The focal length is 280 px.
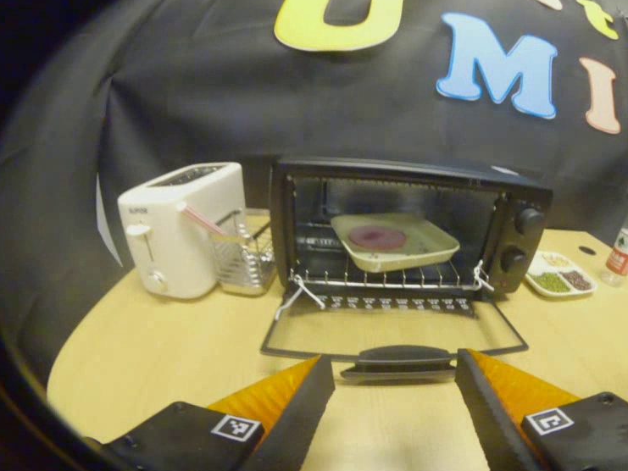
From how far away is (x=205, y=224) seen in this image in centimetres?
35.7

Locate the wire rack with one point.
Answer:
(385, 275)

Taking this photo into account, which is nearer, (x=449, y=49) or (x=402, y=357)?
(x=402, y=357)

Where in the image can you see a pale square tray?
(395, 241)

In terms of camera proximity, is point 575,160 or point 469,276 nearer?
point 469,276

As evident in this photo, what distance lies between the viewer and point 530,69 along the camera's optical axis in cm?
40.8

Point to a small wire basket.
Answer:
[242, 252]

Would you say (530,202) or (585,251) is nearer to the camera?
(530,202)

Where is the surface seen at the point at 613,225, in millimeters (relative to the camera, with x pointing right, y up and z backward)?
(1074, 51, -530)

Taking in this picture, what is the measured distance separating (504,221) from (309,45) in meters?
0.59

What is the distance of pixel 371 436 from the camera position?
0.582 feet

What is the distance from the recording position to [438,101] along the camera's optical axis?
51.4 cm

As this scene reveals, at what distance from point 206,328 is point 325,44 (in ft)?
2.19

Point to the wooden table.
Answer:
[164,351]

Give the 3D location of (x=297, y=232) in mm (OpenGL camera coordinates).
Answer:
(-24, 5, -400)

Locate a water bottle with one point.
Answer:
[626, 240]

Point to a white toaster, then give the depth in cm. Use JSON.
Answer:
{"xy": [181, 229], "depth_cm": 33.9}

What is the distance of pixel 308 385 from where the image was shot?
10.9 cm

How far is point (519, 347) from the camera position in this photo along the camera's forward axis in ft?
0.76

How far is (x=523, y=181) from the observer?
0.26 m

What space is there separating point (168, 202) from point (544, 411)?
39.2cm

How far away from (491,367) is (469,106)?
653 millimetres

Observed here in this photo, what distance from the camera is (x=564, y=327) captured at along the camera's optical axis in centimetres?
24.4
